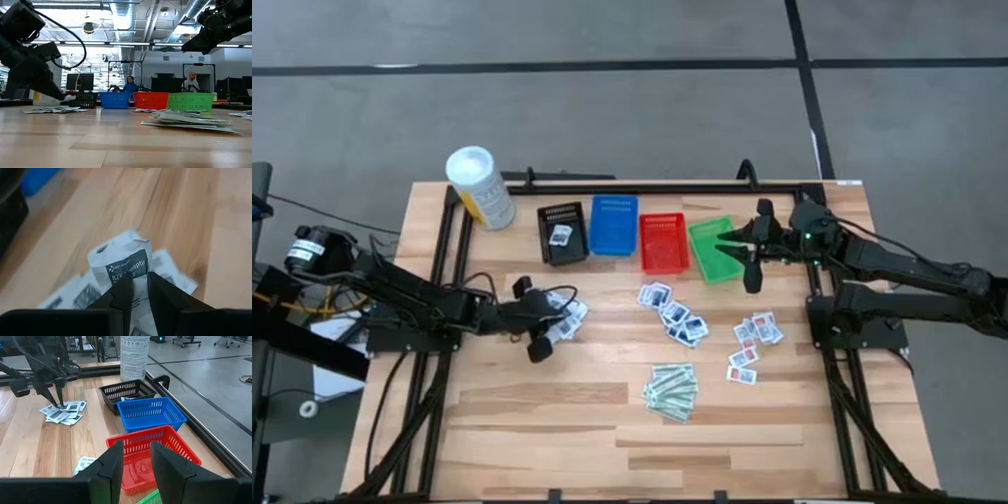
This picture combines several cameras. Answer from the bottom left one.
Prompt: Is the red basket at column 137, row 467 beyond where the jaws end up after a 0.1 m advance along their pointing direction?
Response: Yes

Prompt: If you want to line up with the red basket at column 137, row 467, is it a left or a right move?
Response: right

